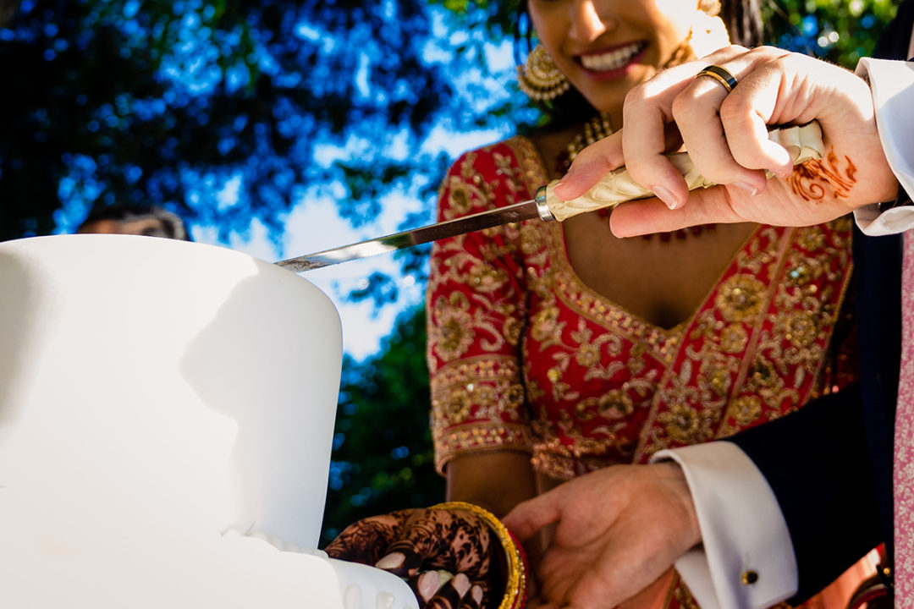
between the cake knife seen at (550, 203) and the red and gold embroidered blouse seen at (602, 348) which is further from camera
Reply in plain English.
=> I think the red and gold embroidered blouse.
Which of the navy suit sleeve seen at (821, 485) and the embroidered sleeve seen at (478, 313) is at the front, depth-wise? Reply in plain English.
=> Should be the navy suit sleeve.
Give me the range from the camera to the gold chandelier earring seen at (541, 76). Reply in plain English.
=> Somewhere near 123.4 centimetres.
Does the red and gold embroidered blouse seen at (602, 348) measure wider than 22 centimetres across? (Y/N)
=> Y
How wide is the gold chandelier earring seen at (541, 76), for grasping purposes? Reply in plain English.
=> 4.5 centimetres, roughly.
